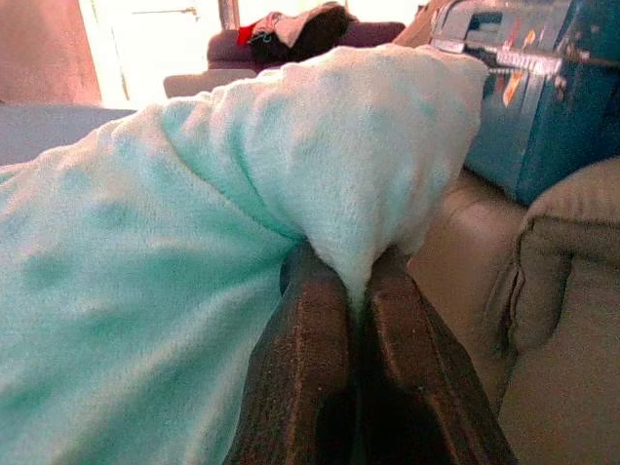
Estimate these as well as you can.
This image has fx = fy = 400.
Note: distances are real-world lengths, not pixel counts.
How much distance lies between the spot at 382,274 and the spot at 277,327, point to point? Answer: roughly 0.9 in
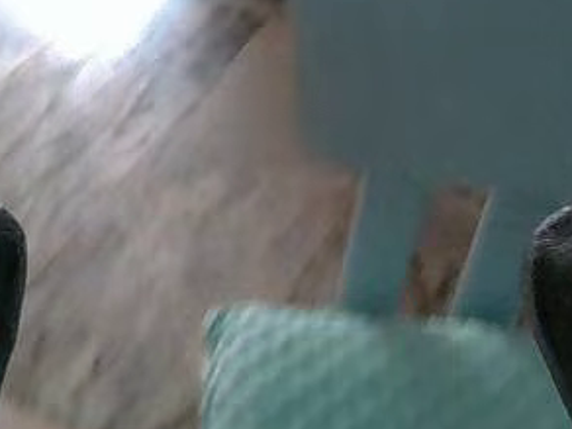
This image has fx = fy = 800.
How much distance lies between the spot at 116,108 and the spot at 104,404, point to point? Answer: roughly 21.0 in
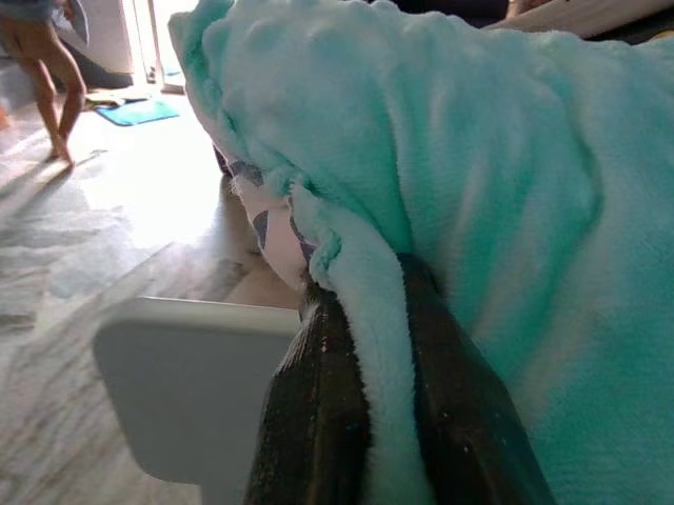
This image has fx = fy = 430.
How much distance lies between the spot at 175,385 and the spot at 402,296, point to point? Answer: roughly 10.1 in
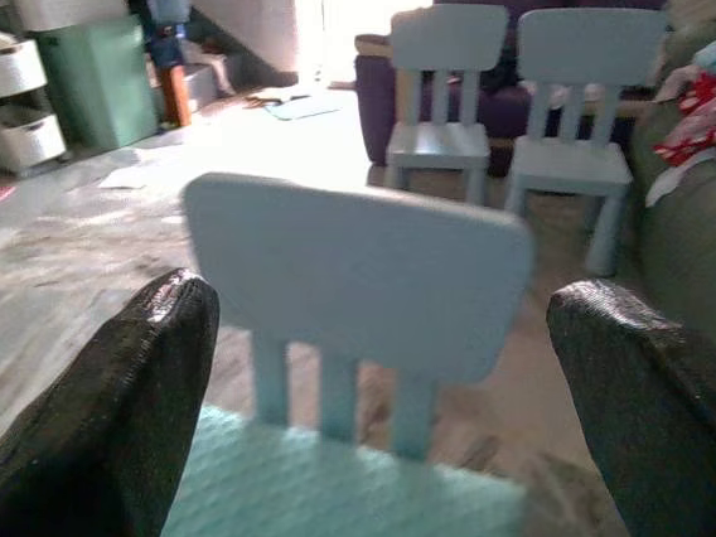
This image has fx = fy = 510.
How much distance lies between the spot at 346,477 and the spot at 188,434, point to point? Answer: roughly 19.5 in
